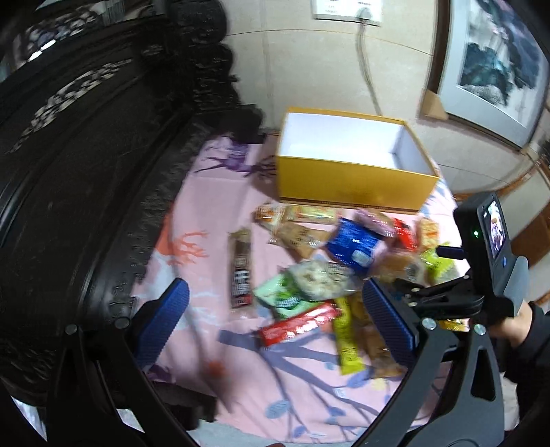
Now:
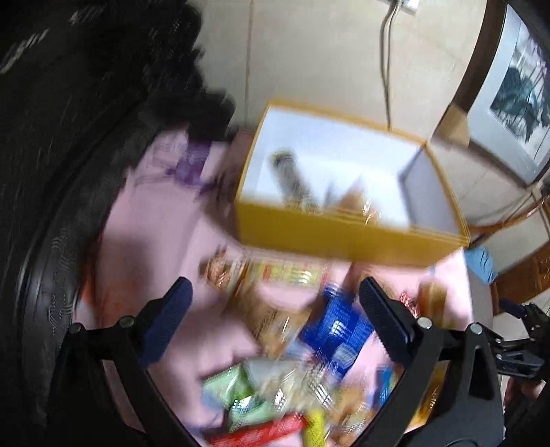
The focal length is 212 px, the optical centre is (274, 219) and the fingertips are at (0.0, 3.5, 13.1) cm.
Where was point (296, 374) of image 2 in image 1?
[323, 269]
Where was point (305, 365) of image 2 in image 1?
[330, 264]
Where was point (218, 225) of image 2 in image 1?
[262, 191]
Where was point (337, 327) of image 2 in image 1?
[351, 238]
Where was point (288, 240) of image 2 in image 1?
[312, 188]
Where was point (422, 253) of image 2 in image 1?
[410, 192]
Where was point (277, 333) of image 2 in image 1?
[308, 243]
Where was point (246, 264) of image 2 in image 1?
[284, 210]
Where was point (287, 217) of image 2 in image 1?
[310, 164]
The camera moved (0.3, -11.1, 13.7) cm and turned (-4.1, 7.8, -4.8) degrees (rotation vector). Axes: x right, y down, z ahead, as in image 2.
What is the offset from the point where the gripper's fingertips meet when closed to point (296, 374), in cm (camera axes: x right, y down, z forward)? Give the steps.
Same point in image 1: (323, 269)
Lens distortion: too large to triangulate
Depth by eye ≈ 18.2 cm
Right of the camera ≈ 2.3 cm
Down from the camera ≈ 16.8 cm
From the fingertips = (right, down, depth) - fingertips = (2.3, 16.8, 18.2) - (0.0, 3.5, 13.1) = (2.3, 13.3, 5.1) cm
If I closed now, would that point be between the fingertips? no
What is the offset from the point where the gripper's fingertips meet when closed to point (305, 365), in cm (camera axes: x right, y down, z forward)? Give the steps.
Same point in image 1: (330, 264)
Lens distortion: too large to triangulate
Depth by eye ≈ 19.4 cm
Right of the camera ≈ 3.4 cm
Down from the camera ≈ 16.4 cm
From the fingertips = (right, down, depth) - fingertips = (3.4, 16.4, 19.4) - (0.0, 3.5, 13.1) = (3.4, 12.9, 6.3) cm
If I closed now, would that point be between the fingertips? no
